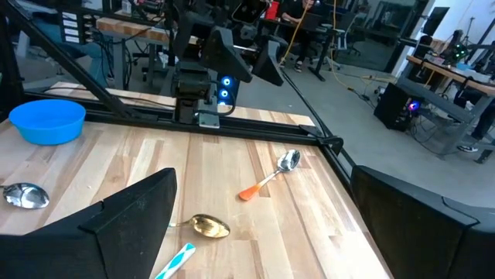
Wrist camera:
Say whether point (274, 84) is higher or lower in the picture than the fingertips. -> higher
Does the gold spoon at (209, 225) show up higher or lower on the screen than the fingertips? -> lower
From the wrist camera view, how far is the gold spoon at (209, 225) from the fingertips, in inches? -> ~12.4 in
